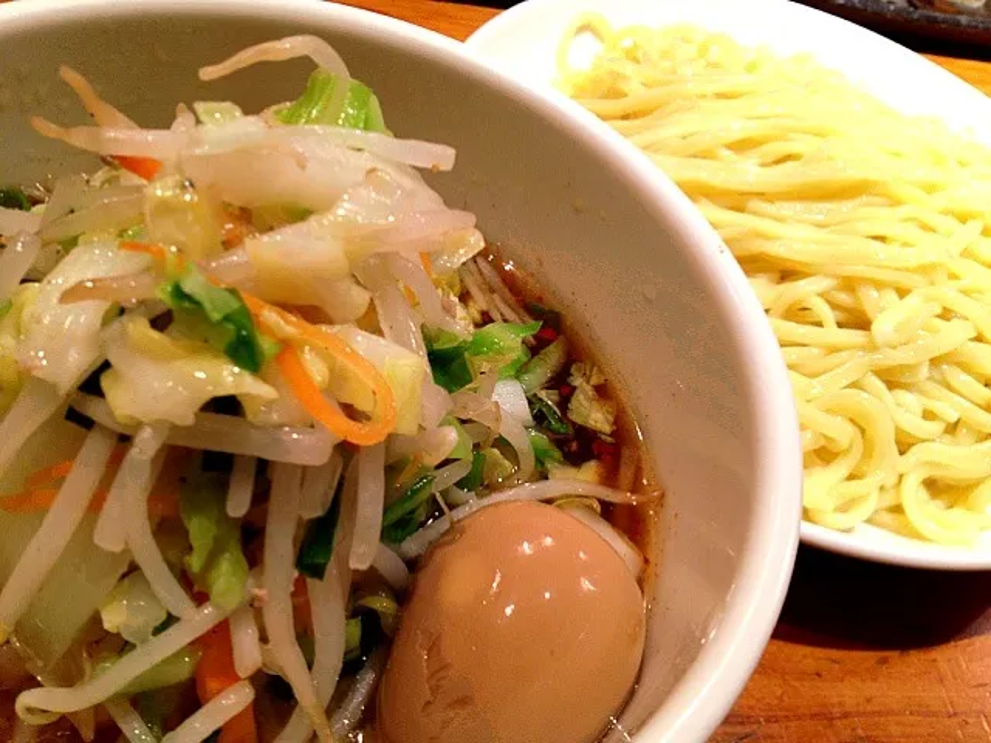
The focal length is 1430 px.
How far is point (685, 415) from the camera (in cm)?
28.4
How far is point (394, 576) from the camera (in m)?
0.269
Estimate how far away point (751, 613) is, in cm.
23.4
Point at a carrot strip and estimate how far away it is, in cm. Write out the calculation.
Pixel: (304, 378)
Opposite edges: (124, 242), (390, 431)
Size in the image = √((390 - 124)² + (431 - 242)²) = 326 px
True size ≈ 5.2 cm
Depth = focal length · true size / size in the image = 1430 · 5.2 / 326 = 22.8 cm
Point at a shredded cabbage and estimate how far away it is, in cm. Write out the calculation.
Pixel: (168, 375)
Opposite edges: (110, 364), (276, 395)
Size in the image = √((276 - 110)² + (395 - 364)²) = 169 px
True size ≈ 2.6 cm
Depth = focal length · true size / size in the image = 1430 · 2.6 / 169 = 22.0 cm
